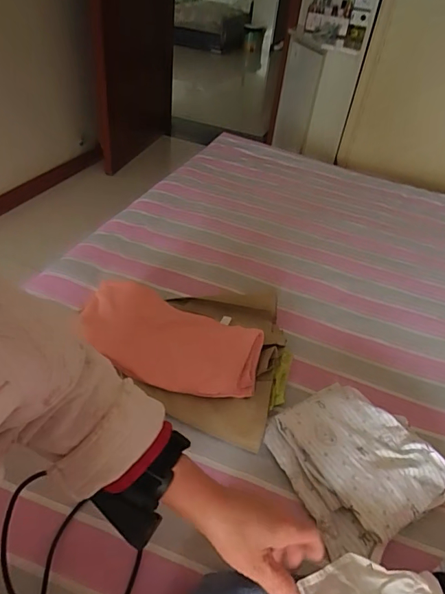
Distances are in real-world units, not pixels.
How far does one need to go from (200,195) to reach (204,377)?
2.353 ft

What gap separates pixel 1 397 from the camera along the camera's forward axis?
19.1 centimetres

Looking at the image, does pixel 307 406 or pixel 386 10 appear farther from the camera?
pixel 386 10

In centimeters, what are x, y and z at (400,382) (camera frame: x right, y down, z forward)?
(32.2, 15.4, 76.2)

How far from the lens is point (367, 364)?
0.789m

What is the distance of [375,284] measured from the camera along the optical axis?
0.966m

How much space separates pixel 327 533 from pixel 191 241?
699 millimetres

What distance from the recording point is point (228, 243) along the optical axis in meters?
1.042

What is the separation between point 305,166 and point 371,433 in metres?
1.082

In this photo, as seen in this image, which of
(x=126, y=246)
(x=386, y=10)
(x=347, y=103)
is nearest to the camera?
(x=126, y=246)

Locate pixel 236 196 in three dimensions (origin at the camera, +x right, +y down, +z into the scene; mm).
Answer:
(41, -291, 1231)

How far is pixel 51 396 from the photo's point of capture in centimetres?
25.4

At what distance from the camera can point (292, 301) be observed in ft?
2.944

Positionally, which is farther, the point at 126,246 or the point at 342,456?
the point at 126,246

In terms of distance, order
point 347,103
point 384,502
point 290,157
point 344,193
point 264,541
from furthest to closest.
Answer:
1. point 347,103
2. point 290,157
3. point 344,193
4. point 384,502
5. point 264,541

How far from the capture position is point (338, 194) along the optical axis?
129.4 cm

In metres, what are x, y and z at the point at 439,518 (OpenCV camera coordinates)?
(0.295, 0.301, 0.573)

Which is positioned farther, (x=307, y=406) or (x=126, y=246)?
(x=126, y=246)

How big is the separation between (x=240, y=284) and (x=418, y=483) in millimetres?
506

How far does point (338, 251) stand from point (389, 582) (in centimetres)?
75.0

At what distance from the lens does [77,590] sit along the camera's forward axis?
458mm

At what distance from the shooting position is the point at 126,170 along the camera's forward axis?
262.8 cm

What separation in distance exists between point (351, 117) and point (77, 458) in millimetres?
2058
